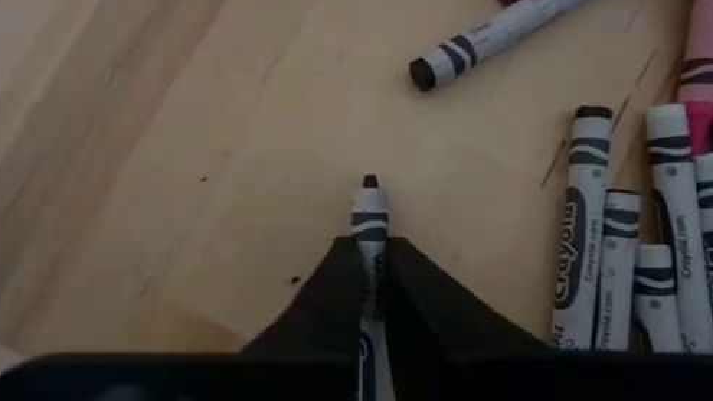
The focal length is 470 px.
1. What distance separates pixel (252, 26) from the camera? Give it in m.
0.105
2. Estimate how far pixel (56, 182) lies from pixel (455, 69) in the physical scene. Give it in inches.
3.6
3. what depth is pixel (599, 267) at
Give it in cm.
11.0
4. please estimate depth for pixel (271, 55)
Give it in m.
0.105
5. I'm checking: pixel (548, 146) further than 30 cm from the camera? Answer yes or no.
no
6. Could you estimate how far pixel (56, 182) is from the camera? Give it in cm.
9.7
